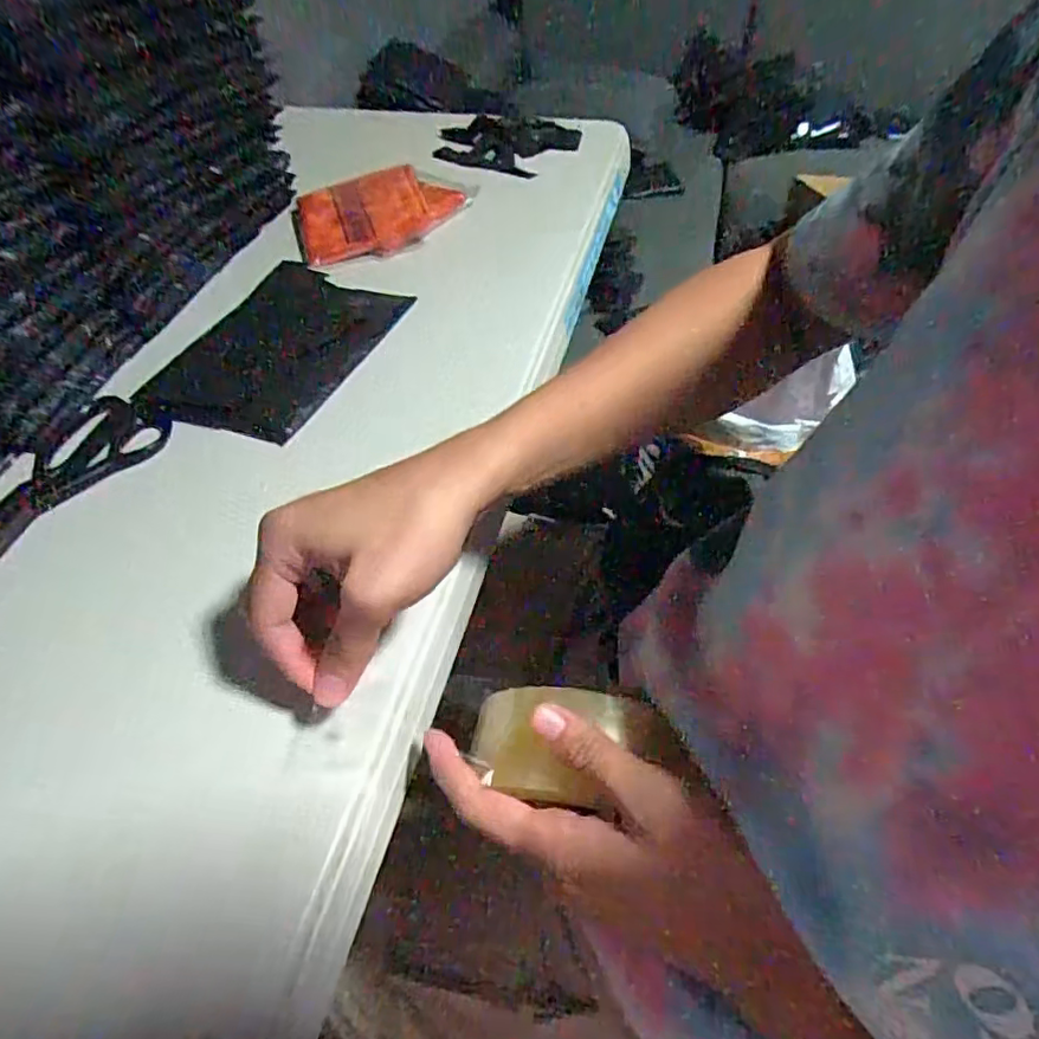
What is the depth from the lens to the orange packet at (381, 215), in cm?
64.2
